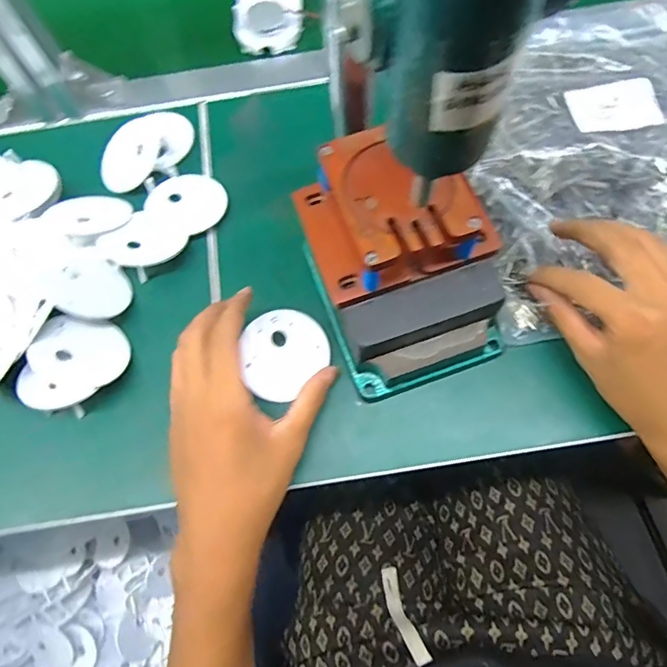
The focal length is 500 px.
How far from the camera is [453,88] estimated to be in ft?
0.54

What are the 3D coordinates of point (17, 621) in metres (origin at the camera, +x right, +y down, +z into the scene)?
(-0.390, 0.356, 0.617)

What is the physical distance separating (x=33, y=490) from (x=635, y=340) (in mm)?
390

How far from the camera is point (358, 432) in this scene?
0.34 meters

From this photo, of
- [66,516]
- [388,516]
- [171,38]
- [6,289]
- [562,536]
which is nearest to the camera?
[66,516]

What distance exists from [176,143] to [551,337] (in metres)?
0.34

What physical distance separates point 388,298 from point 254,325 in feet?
0.32

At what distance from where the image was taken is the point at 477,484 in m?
0.52

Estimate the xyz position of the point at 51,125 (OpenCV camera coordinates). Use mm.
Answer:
(-253, -187, 449)

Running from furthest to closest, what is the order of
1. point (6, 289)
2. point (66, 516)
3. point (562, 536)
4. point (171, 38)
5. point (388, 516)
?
point (171, 38) > point (388, 516) > point (562, 536) > point (6, 289) > point (66, 516)

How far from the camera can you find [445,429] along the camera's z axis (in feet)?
1.15

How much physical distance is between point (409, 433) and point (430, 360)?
56mm

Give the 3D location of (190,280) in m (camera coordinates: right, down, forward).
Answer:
(-0.112, -0.042, 0.393)

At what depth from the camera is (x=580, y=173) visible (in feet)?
1.19

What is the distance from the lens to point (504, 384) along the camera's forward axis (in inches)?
14.07

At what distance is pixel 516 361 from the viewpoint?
0.36 meters

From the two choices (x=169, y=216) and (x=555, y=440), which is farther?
(x=169, y=216)

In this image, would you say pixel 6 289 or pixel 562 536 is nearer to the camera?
pixel 6 289

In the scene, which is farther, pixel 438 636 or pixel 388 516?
pixel 388 516

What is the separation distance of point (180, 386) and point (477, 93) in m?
0.23

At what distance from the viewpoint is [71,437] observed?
350 mm

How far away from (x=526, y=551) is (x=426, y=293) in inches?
11.58

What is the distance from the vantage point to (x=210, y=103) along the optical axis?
44.9 cm
